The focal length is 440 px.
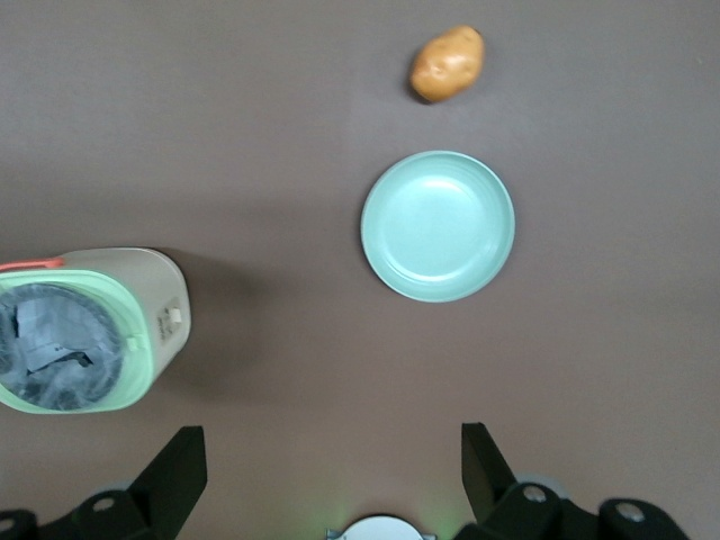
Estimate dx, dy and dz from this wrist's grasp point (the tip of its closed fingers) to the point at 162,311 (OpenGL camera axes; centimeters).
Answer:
(-22.4, 0.7, -34.4)

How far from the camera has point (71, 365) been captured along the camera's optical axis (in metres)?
0.436

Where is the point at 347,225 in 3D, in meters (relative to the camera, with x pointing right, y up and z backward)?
(-0.024, 0.061, -0.586)

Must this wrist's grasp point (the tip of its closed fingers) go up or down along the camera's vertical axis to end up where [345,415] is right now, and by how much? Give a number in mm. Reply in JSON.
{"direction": "down", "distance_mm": 167}

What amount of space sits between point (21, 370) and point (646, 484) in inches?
34.80

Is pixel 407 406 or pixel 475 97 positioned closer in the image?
pixel 475 97

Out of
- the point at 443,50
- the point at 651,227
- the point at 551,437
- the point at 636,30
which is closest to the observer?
the point at 443,50

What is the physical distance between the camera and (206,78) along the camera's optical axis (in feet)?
1.761

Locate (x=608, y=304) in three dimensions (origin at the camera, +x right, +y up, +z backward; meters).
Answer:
(0.350, -0.048, -0.620)

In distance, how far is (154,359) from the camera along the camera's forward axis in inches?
18.50

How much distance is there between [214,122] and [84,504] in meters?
0.533

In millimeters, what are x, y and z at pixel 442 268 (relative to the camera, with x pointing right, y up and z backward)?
(107, 3, -597)

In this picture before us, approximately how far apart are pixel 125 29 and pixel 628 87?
629 millimetres

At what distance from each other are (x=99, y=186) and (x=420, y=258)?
0.437 meters

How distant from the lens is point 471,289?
590 mm

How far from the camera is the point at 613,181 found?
57.6 cm

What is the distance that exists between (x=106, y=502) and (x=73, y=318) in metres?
0.402

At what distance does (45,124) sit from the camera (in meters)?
0.547

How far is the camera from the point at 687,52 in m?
0.537

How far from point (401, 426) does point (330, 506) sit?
0.186 meters

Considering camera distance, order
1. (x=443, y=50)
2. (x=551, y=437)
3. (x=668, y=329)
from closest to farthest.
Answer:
1. (x=443, y=50)
2. (x=668, y=329)
3. (x=551, y=437)

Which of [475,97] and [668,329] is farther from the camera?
[668,329]

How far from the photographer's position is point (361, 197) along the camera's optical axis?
1.894ft

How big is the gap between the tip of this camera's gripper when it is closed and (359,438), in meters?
0.554

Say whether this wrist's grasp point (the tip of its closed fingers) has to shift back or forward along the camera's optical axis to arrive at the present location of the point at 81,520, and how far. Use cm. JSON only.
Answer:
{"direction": "back", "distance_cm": 6.6}

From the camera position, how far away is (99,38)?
524 millimetres

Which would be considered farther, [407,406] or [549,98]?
[407,406]
